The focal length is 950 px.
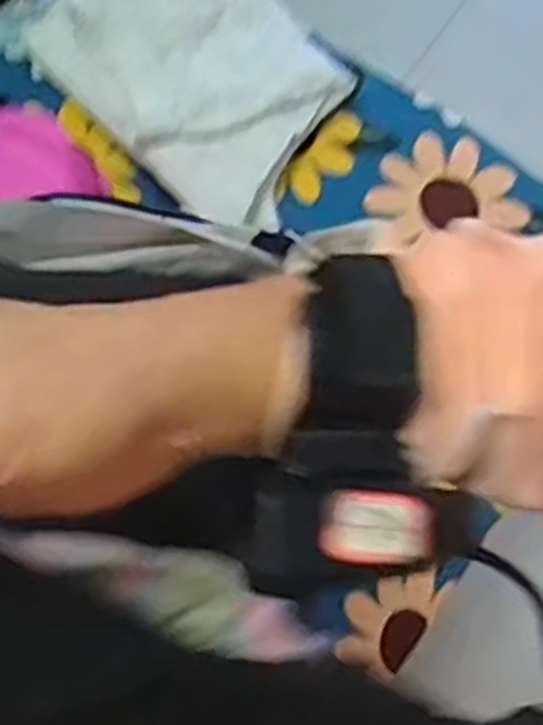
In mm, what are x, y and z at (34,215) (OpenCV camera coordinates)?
(-137, -82, 555)

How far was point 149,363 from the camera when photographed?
0.255m

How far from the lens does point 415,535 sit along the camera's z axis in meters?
0.275

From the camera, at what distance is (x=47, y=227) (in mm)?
556

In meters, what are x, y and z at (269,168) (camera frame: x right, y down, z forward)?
(-0.006, -0.182, 0.970)

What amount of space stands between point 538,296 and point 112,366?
0.119 m

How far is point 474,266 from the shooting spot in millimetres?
280

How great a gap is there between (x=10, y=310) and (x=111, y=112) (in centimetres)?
76.2

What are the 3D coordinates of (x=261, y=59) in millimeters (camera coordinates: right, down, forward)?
(-15, -289, 995)

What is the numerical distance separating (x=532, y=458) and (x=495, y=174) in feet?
2.601

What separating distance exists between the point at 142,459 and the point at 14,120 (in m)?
0.768

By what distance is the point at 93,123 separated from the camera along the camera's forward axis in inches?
39.64

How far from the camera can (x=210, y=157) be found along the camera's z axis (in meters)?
0.961

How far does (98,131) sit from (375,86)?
0.293 meters

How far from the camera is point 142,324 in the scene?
258 millimetres

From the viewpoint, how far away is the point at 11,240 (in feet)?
1.792

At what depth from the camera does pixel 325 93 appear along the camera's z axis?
1.032m
